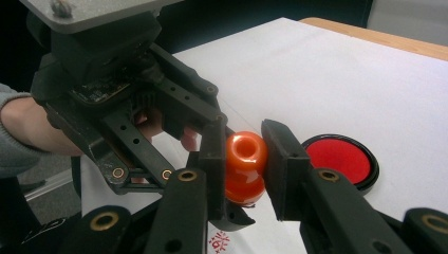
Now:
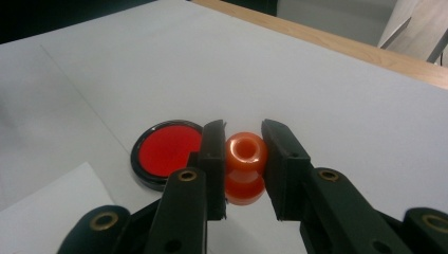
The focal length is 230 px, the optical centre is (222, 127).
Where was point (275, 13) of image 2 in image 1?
[365, 27]
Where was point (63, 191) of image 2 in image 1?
hidden
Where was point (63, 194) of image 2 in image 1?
hidden
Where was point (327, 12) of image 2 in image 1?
[434, 24]
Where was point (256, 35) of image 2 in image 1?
[383, 55]
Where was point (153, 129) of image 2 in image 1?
[312, 138]
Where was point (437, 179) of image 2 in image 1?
out of view
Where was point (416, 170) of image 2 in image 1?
out of view
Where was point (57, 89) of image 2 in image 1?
hidden
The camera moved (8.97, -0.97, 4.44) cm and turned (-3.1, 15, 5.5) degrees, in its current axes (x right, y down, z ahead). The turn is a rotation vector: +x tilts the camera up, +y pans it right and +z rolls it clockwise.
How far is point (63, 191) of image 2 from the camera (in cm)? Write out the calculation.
Match in image 1: hidden, so can't triangulate
Depth: about 18.0 cm
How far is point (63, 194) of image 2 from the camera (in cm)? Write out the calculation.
Match in image 1: hidden, so can't triangulate
Depth: about 17.8 cm
